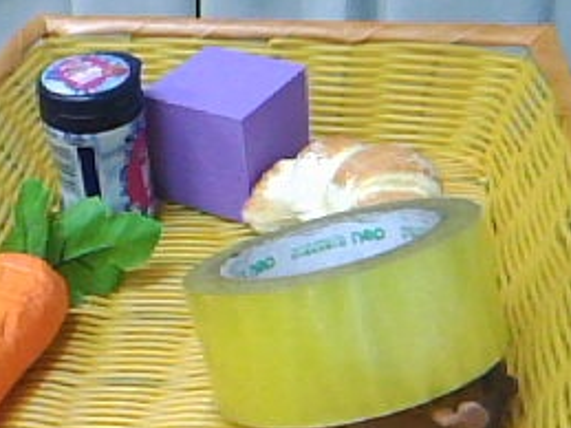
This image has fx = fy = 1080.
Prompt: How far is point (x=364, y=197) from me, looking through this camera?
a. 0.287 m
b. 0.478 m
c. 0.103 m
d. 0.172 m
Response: b

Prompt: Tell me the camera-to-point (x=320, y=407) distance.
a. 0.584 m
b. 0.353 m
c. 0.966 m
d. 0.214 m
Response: b

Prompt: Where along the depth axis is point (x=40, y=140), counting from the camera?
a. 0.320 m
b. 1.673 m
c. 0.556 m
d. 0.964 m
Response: c

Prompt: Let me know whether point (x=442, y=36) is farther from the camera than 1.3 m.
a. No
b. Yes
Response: a

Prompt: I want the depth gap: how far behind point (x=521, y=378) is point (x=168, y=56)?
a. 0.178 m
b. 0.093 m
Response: a

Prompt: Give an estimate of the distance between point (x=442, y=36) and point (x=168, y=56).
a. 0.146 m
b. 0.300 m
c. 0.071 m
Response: a

